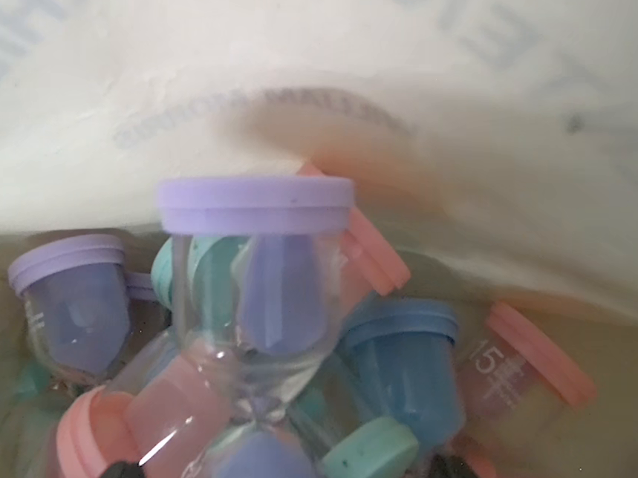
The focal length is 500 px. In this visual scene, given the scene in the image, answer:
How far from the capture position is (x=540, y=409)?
205 millimetres

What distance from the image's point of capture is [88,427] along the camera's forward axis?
13.6 centimetres

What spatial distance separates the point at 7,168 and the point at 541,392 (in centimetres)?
19.5

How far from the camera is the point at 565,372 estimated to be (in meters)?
0.180

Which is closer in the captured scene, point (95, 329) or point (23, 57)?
point (23, 57)

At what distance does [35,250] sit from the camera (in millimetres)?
179

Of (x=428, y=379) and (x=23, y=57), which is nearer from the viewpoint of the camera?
(x=23, y=57)

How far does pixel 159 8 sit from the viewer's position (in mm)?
72

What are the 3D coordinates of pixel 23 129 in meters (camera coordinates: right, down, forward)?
(-0.063, -0.022, 0.100)

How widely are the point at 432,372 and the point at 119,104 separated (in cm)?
12.3

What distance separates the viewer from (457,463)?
0.303 ft

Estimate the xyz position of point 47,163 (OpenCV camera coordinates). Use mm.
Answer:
(-65, -17, 114)

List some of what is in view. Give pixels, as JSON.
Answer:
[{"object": "purple hourglass", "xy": [257, 295]}]

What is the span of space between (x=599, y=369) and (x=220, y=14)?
195mm

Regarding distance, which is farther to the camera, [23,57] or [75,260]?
[75,260]

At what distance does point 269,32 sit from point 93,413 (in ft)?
0.379

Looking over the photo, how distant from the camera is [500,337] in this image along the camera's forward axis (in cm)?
18.8

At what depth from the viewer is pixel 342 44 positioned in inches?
2.84
